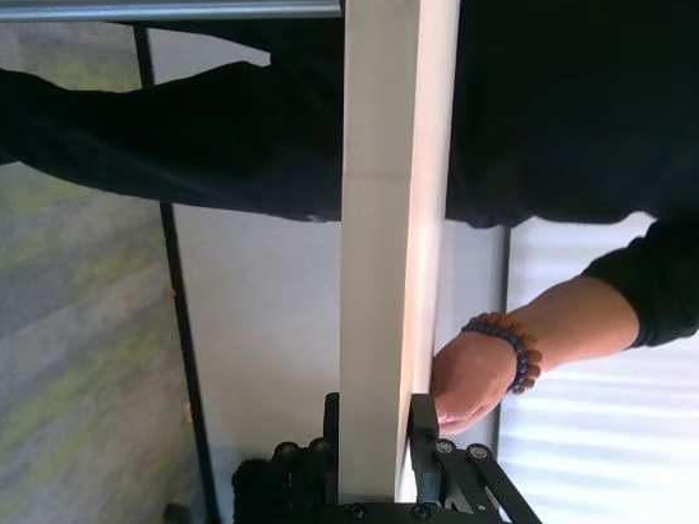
[INFO] depth reading for the spot at pixel (260, 334): 1550 mm
[INFO] the spot at pixel (290, 128) depth (from camera): 609 mm
[INFO] depth of the spot at pixel (72, 361): 1136 mm
